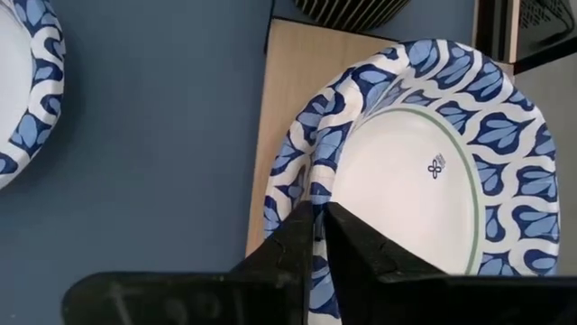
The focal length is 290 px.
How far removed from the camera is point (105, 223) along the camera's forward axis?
0.695 feet

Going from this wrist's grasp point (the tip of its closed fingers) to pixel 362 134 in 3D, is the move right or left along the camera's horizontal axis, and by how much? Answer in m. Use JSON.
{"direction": "right", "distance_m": 0.032}

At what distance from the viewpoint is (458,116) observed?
179 mm

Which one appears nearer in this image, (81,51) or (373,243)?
(373,243)

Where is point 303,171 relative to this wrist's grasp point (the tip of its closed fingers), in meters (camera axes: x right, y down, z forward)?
(-0.004, -0.015, 0.025)

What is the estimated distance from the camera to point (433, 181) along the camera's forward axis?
184 mm

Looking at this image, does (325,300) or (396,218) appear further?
(396,218)

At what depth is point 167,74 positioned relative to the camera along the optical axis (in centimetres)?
23.1

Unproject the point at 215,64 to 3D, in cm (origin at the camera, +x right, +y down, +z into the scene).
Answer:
(-5.9, -8.1, 23.9)

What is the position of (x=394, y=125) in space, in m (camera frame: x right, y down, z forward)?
(0.063, -0.023, 0.173)

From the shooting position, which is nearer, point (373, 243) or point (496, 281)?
point (496, 281)

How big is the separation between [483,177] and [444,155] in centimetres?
3.0

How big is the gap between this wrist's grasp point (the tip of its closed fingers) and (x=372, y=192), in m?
0.071

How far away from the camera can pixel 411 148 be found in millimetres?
178

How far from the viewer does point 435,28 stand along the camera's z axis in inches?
10.88

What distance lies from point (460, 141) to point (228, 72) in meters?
0.179

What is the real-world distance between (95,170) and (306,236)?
0.662 ft

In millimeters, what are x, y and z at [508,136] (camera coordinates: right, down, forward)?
(135, -17, 178)

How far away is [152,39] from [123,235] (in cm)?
15.3

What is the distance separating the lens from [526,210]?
0.577ft

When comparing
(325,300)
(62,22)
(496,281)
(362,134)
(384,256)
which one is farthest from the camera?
(62,22)

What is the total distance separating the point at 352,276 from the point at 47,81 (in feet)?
0.669

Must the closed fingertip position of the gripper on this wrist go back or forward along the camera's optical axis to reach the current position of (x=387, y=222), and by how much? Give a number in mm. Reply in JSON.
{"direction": "forward", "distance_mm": 63}

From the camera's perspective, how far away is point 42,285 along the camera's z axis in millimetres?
200

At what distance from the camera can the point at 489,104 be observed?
0.564 ft

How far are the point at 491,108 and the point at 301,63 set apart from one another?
0.122 meters

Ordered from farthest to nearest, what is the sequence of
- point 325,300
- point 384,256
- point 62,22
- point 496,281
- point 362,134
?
point 62,22 > point 362,134 > point 325,300 > point 384,256 > point 496,281
